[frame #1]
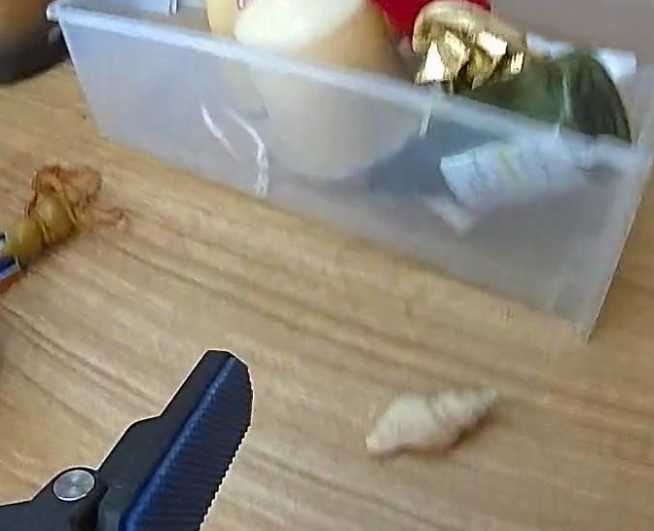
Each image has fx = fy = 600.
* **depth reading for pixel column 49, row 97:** 33 centimeters
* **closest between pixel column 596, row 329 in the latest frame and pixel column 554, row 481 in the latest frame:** Pixel column 554, row 481 in the latest frame
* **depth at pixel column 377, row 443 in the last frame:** 17 centimeters
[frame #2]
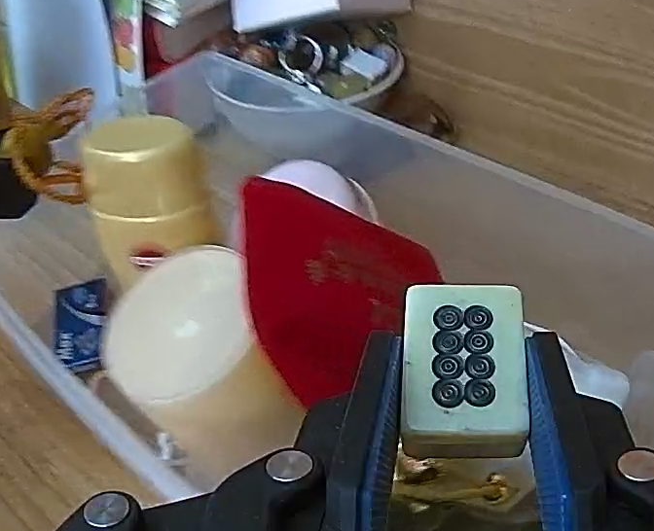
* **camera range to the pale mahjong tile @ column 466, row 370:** 11 centimeters
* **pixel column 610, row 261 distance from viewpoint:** 20 centimeters
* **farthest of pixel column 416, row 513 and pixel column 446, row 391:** Pixel column 416, row 513
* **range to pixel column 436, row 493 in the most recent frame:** 14 centimeters
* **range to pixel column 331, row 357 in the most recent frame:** 15 centimeters
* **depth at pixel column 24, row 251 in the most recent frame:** 30 centimeters
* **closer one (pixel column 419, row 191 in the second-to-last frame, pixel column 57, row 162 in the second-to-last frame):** Pixel column 419, row 191 in the second-to-last frame
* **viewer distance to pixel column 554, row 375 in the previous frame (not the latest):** 18 centimeters
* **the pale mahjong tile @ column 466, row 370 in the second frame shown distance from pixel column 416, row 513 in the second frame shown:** 5 centimeters
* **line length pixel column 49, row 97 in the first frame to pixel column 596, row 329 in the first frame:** 32 centimeters
